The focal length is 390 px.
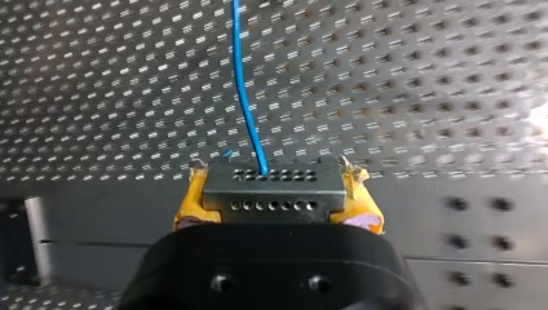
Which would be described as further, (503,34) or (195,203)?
(503,34)

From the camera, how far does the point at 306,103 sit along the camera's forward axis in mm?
343

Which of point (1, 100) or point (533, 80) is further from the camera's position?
point (1, 100)

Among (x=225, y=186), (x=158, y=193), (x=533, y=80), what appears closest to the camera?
(x=225, y=186)

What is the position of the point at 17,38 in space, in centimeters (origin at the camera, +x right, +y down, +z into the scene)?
(-27.5, -13.6, 41.4)

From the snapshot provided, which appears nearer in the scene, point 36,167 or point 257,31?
point 257,31

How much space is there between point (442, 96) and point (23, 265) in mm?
475

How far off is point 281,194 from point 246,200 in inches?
0.43

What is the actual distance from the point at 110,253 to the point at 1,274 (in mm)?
150

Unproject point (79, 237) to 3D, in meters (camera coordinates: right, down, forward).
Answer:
(-0.219, 0.079, 0.436)

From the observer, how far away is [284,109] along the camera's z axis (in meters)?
0.350

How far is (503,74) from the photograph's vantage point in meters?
0.296

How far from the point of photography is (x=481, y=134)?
30.6cm

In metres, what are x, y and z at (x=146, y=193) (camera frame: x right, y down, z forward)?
(-0.133, 0.028, 0.403)

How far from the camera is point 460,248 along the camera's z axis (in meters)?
0.323

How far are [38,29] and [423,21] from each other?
0.378m

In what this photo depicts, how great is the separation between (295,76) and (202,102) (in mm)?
93

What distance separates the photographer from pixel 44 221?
17.48 inches

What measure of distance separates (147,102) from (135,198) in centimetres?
10.1

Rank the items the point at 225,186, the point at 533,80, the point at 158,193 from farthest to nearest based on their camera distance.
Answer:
1. the point at 158,193
2. the point at 533,80
3. the point at 225,186

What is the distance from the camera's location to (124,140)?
1.311ft

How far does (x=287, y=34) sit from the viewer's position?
0.335 meters

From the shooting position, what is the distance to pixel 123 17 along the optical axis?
0.379 m
